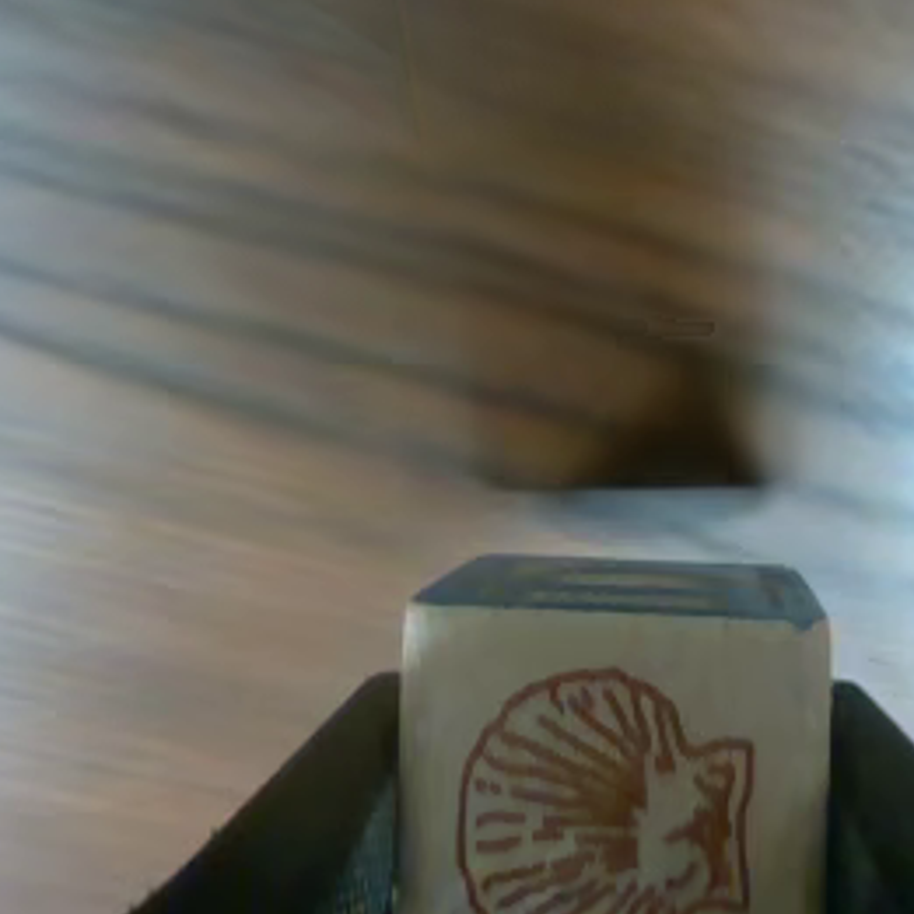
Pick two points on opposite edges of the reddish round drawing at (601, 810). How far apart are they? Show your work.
True size ≈ 2.0 cm
Opposite edges: (460, 810), (744, 810)
Apparent size = 744 − 460 = 284 px
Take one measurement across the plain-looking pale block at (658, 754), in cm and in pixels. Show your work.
True size ≈ 3.0 cm
Opposite edges: (400, 754), (828, 754)
Apparent size = 828 − 400 = 428 px
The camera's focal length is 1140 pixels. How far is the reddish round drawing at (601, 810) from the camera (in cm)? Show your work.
Distance = focal length × true size / apparent size = 1140 × 2.0 / 284 = 8.0 cm
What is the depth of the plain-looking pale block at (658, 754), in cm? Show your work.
Distance = focal length × true size / apparent size = 1140 × 3.0 / 428 = 8.0 cm
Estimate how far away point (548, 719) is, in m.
0.078
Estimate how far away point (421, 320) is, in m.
0.095
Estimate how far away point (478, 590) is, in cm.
8.7
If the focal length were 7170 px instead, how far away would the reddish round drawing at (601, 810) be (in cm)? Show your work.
Distance = focal length × true size / apparent size = 7170 × 2.0 / 284 = 50.5 cm
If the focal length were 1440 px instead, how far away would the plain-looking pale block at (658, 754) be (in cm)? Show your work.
Distance = focal length × true size / apparent size = 1440 × 3.0 / 428 = 10.1 cm
